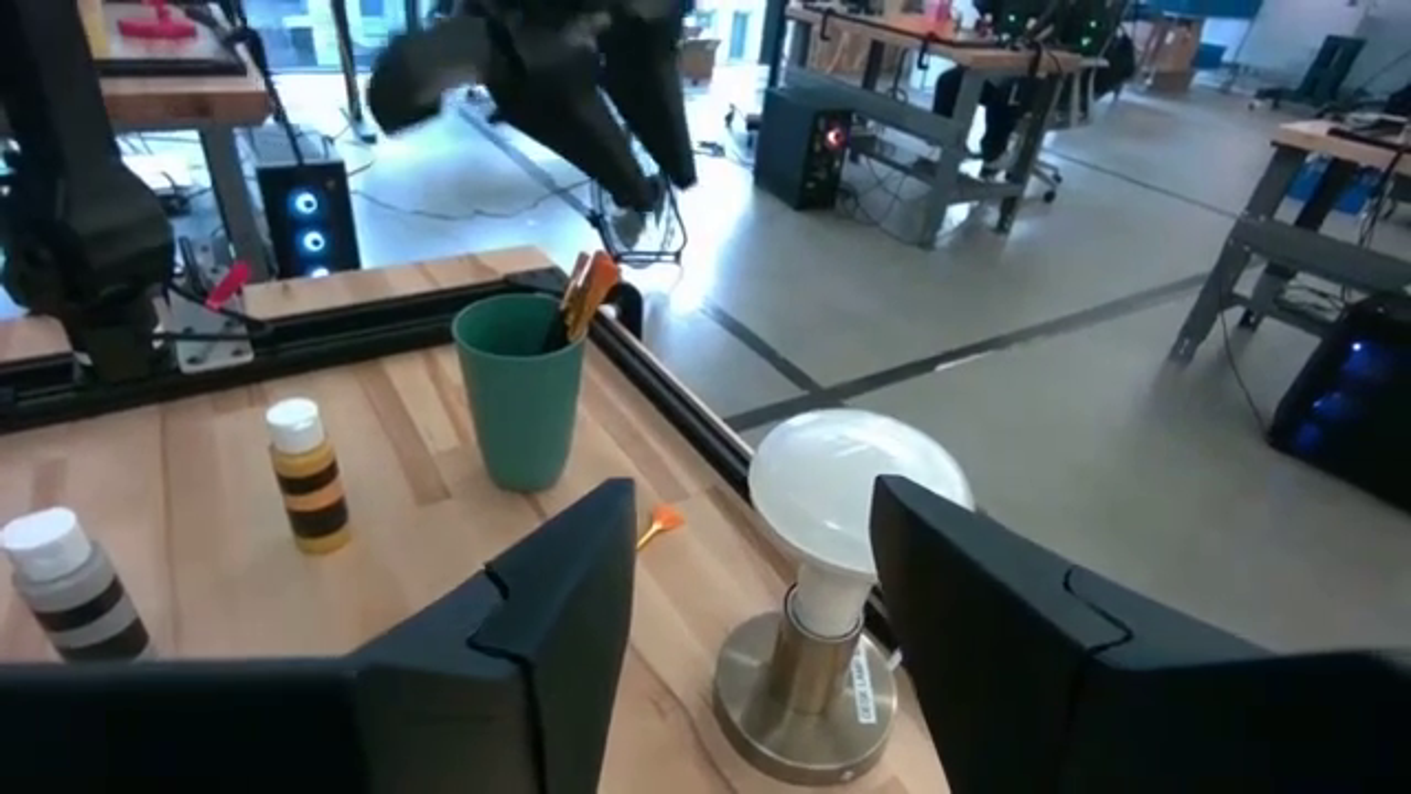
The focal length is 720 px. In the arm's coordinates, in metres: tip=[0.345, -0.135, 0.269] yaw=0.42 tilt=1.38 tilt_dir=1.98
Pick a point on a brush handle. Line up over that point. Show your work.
Brush handle: pixel (587, 287)
Spot straight below the gripper: below the picture
Offset right in the picture ≈ -0.079 m
Offset up in the picture ≈ 0.345 m
Picture right, in the arm's axes = (cos(yaw), sin(yaw)) = (cos(0.42), sin(0.42)) = (0.913, 0.408)
Picture up, in the arm's axes = (-sin(yaw), cos(yaw)) = (-0.408, 0.913)
Move = offset right * picture right + offset up * picture up = -0.079 * (0.913, 0.408) + 0.345 * (-0.408, 0.913) = (-0.213, 0.283) m
Goal = tip + move = (0.345, -0.135) + (-0.213, 0.283) = (0.132, 0.148) m
Length of the move = sqrt((-0.213)^2 + 0.283^2) = 0.354 m
Lined up already (within 0.02 m)? 0.354 >= 0.02, so no
